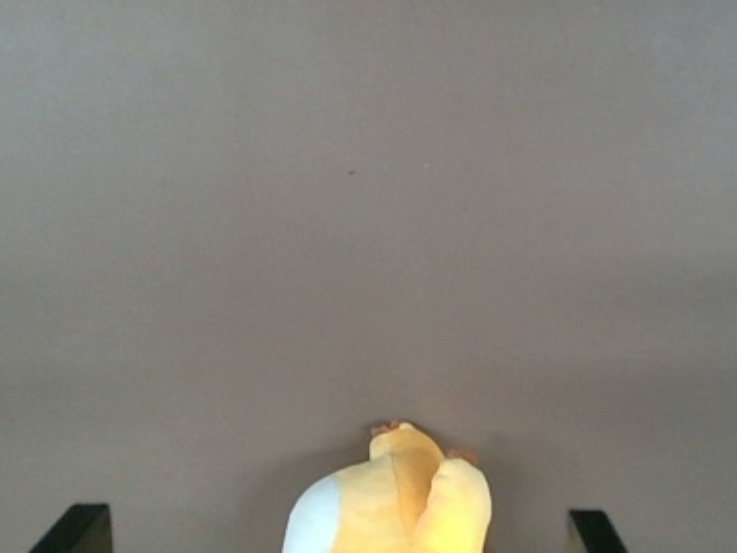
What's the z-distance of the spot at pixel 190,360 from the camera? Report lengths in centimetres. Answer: 55.7 cm.
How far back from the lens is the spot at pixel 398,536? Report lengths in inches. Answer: 18.2 in.
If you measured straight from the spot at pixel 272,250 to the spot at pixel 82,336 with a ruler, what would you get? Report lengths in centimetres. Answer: 14.6 cm.
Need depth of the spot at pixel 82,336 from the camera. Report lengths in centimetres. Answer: 56.0 cm.
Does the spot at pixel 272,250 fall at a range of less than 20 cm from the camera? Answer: No.
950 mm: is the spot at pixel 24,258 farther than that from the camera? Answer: No.
